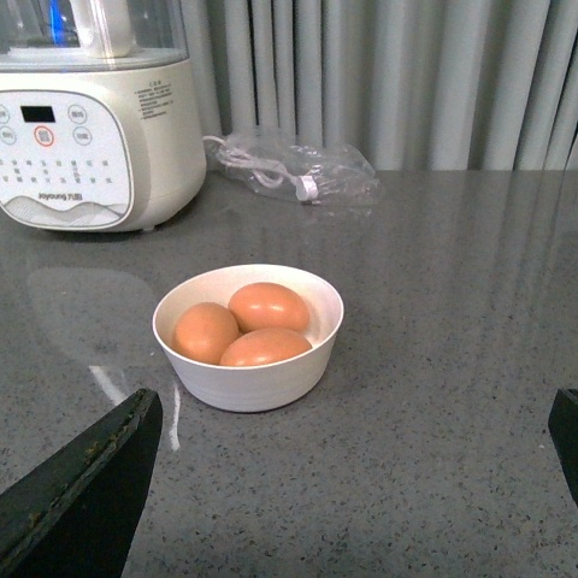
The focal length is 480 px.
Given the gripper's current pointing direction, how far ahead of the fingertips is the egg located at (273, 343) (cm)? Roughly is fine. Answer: 15 centimeters
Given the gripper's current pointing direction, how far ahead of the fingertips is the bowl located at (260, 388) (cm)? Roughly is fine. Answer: 13 centimeters
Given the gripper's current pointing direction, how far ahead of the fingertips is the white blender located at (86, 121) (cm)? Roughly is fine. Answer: 37 centimeters
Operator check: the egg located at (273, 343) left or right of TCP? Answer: left
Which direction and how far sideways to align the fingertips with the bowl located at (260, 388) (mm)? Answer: 35 millimeters to the left
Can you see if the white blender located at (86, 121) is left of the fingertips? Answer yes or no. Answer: yes
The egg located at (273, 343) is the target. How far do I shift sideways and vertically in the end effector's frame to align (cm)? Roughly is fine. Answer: 3 centimeters to the left, 9 centimeters down
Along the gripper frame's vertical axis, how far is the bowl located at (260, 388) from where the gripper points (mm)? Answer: 108 millimeters down
